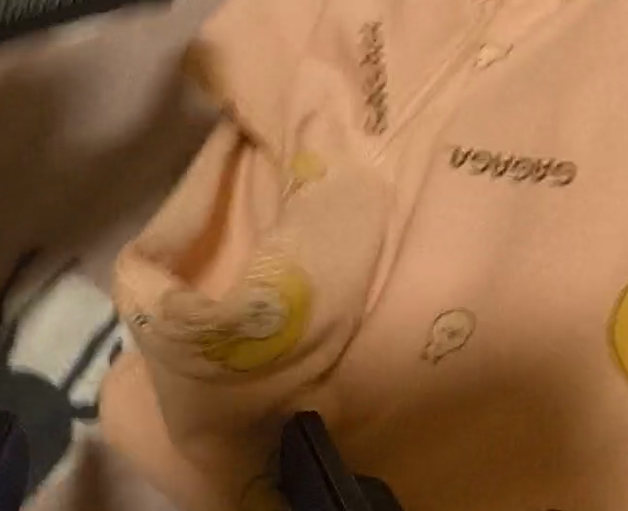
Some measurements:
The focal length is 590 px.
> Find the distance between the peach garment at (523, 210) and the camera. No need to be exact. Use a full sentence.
From the viewpoint of this photo, the peach garment at (523, 210) is 13 centimeters away.
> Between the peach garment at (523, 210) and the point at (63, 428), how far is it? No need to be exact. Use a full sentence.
distance from the point at (63, 428) to the peach garment at (523, 210) is roughly 13 centimeters
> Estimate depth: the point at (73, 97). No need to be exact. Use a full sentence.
The point at (73, 97) is at a depth of 21 centimeters.
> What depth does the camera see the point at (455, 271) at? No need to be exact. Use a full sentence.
The estimated depth of the point at (455, 271) from the camera is 13 centimeters.
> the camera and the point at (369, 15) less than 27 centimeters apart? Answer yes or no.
yes
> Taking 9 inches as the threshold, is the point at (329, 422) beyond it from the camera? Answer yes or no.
no
